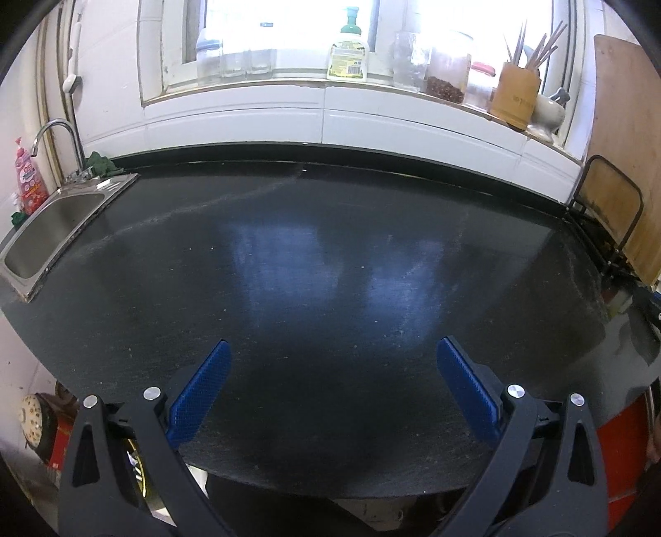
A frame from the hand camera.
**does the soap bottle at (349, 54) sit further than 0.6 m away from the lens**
No

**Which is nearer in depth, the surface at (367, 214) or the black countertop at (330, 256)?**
The black countertop at (330, 256).

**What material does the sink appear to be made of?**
The sink appears to be made of stainless steel.

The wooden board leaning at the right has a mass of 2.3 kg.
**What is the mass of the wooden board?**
2.3 kg

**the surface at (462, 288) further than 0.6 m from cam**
No

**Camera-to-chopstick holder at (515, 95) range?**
Close to 0.32 m.

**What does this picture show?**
A two-fingered gripper with blue pads is positioned over a mostly empty dark kitchen counter, with a sink on the left and bottles, jars and a utensil holder on the windowsill behind.

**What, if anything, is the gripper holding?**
Nothing

